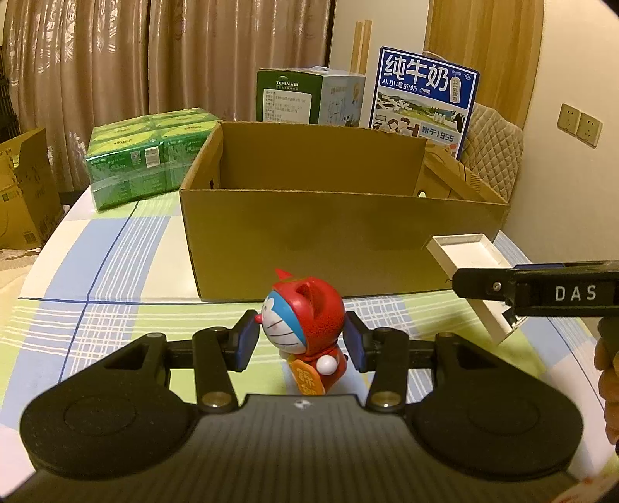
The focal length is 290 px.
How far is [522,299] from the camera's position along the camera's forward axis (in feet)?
0.32

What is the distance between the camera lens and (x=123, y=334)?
237 mm

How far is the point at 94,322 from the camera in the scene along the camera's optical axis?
0.24 m

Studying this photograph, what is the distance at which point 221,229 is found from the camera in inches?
9.17

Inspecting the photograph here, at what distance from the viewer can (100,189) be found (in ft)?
1.20

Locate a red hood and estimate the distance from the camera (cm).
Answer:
(304, 325), 12.6 cm

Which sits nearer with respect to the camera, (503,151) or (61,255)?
(61,255)

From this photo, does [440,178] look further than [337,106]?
No

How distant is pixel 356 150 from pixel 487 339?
32.0 cm

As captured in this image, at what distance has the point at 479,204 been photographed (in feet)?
0.82

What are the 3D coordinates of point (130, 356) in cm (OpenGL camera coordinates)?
(-5.6, -3.6, -7.7)

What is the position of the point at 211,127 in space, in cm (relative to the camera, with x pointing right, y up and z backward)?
(-15.8, 20.8, -46.1)

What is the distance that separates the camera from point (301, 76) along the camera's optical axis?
0.41 metres

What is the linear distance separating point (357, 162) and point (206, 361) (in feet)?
1.33

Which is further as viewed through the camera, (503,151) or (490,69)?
(503,151)

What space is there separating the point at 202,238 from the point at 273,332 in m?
0.14

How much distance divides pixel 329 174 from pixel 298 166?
0.05 m

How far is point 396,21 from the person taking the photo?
62.6 centimetres
